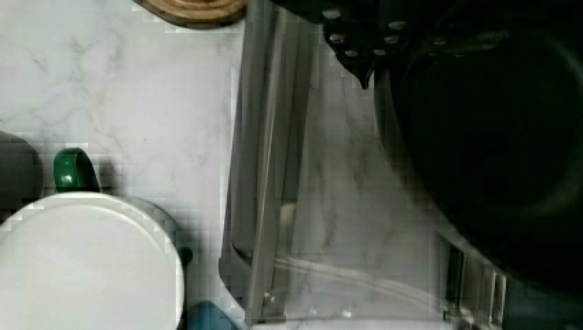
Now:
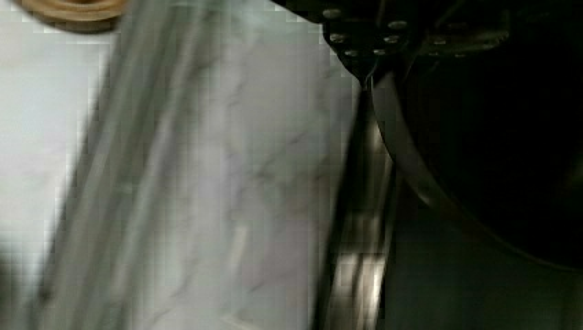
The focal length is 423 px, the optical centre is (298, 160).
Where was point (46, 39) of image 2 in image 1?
[184, 39]
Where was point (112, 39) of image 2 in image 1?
[237, 29]
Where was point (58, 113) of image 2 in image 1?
[205, 102]
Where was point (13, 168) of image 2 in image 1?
[179, 153]
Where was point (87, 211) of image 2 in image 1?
[269, 180]
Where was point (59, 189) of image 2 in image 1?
[218, 166]
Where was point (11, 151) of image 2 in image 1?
[176, 140]
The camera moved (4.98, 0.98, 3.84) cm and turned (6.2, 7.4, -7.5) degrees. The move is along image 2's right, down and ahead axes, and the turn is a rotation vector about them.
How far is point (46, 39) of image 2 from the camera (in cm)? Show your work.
In image 1: (184, 39)
Lens distortion: small
Corrected for the turn = (184, 39) rotated by (-6.2, -7.4, 7.5) degrees = (141, 66)
Parallax in x = 141 - 46 = 95 px
Pixels from centre = 141 - 298 = -157 px
Depth = (focal length × move right - pixels from centre × move ahead) / parallax = (423 × 4.98 - (-157) × 3.84) / 95 = (2106.54 - (-602.88)) / 95 = 2709.42 / 95 = 28.5 cm
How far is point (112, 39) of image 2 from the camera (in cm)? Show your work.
In image 1: (237, 29)
Lens distortion: small
Corrected for the turn = (237, 29) rotated by (-6.2, -7.4, 7.5) degrees = (197, 65)
Parallax in x = 197 - 112 = 85 px
Pixels from centre = 197 - 298 = -101 px
Depth = (focal length × move right - pixels from centre × move ahead) / parallax = (423 × 4.98 - (-101) × 3.84) / 85 = (2106.54 - (-387.84)) / 85 = 2494.38 / 85 = 29.3 cm
